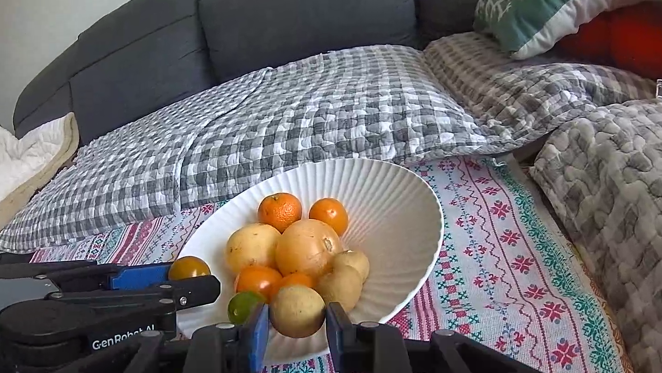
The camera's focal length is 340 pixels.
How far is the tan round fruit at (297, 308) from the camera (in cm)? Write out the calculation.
Actual span: about 2.3 cm
Opposite edges: (297, 284), (297, 338)
Span in the image = 338 - 284 = 54 px
Depth = focal length * actual span / span in the image = 340 * 2.3 / 54 = 14.5 cm
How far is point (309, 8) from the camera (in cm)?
68.7
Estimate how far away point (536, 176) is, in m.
0.231
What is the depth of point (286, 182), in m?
0.333
